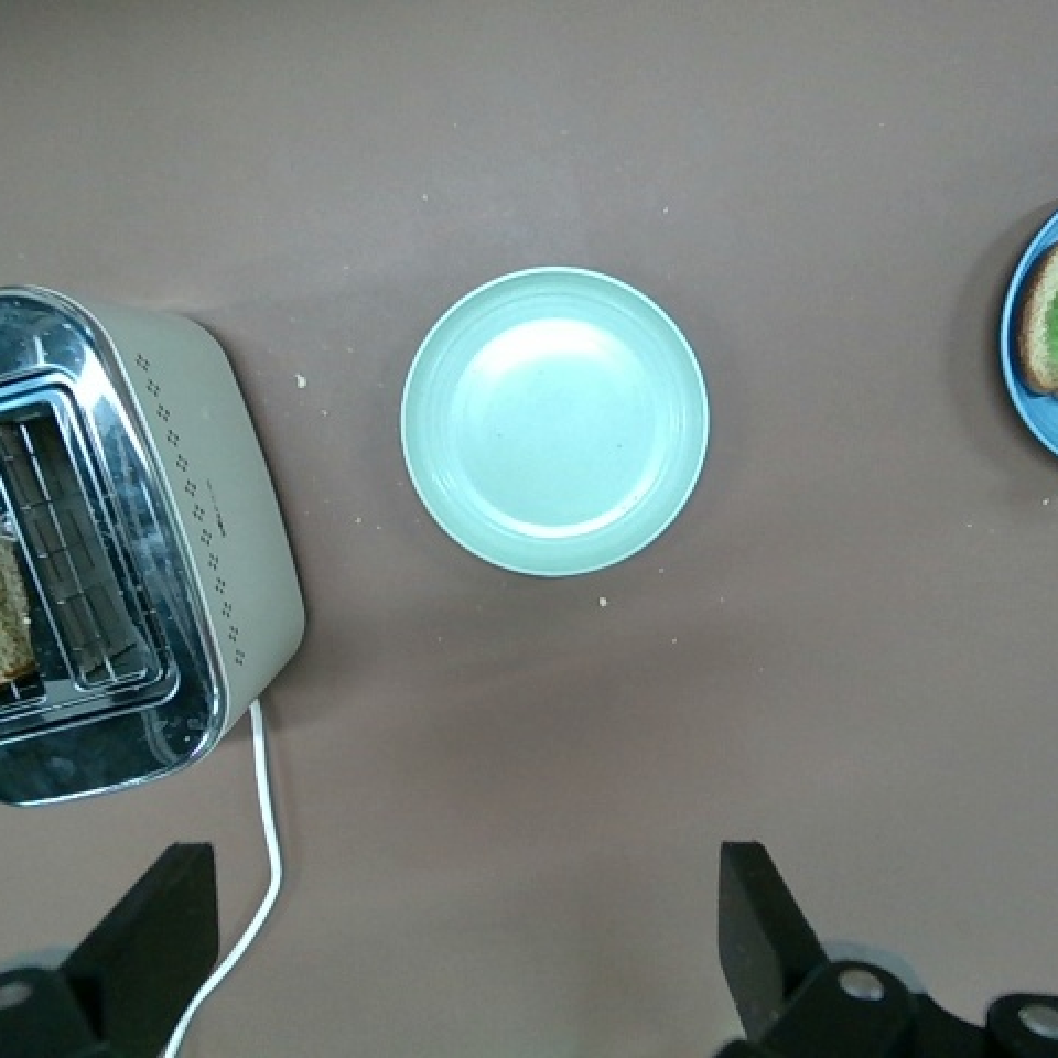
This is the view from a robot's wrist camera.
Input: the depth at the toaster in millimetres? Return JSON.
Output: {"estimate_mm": 394}
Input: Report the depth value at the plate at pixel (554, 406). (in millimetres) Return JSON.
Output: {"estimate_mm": 564}
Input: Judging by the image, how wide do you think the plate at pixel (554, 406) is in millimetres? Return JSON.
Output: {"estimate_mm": 197}
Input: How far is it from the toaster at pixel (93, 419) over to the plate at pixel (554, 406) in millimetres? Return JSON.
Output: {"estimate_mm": 280}
